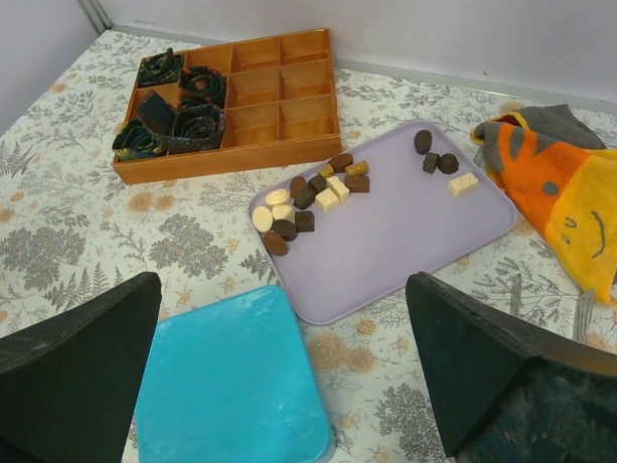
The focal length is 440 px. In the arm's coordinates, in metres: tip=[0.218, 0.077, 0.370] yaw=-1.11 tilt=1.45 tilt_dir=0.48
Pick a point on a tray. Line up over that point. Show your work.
Tray: pixel (402, 228)
Where the gripper would land: (350, 430)
Offset right in the picture ≈ 0.086 m
Offset up in the picture ≈ 0.236 m
Picture right, in the arm's axes = (cos(yaw), sin(yaw)) = (cos(-1.11), sin(-1.11)) = (0.445, -0.896)
Picture up, in the arm's axes = (-sin(yaw), cos(yaw)) = (0.896, 0.445)
Move = offset right · picture right + offset up · picture up = 0.086 · (0.445, -0.896) + 0.236 · (0.896, 0.445) = (0.250, 0.028) m
New position = tip + move = (0.218, 0.077) + (0.250, 0.028) = (0.468, 0.105) m
Distance to move = √(0.250² + 0.028²) = 0.252 m
Lined up already (within 0.02 m)? 0.252 ≥ 0.02, so no
